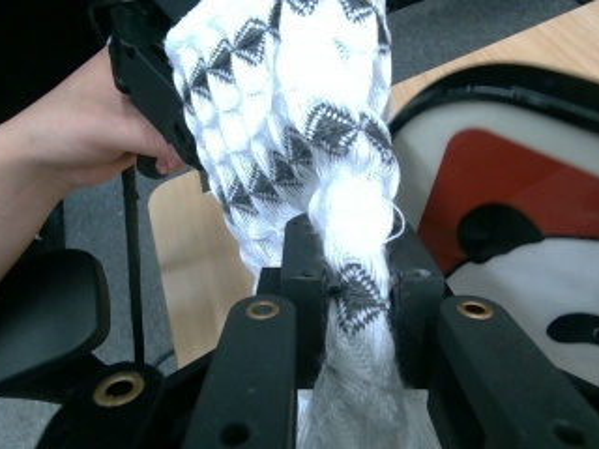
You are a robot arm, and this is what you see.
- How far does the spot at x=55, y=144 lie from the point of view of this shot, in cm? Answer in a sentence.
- The spot at x=55, y=144 appears at a camera distance of 24.1 cm.
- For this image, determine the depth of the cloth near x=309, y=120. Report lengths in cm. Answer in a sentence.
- Measured from the camera, the cloth near x=309, y=120 is 8.2 cm away.
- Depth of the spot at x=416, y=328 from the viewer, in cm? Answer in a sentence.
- The spot at x=416, y=328 lies at roughly 7.8 cm from the camera.
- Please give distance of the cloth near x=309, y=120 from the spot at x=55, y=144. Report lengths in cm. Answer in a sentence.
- Going straight from the cloth near x=309, y=120 to the spot at x=55, y=144 covers 21.6 cm.
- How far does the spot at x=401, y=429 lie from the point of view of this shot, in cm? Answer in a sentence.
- From where the picture was taken, the spot at x=401, y=429 is about 7.9 cm away.
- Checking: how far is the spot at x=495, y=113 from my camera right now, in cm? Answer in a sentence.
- The spot at x=495, y=113 sits 7.7 cm from the camera.
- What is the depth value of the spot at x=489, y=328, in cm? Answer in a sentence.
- The range from the camera to the spot at x=489, y=328 is 6.5 cm.
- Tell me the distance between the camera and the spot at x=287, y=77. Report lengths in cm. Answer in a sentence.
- The image puts the spot at x=287, y=77 at a depth of 8.3 cm.
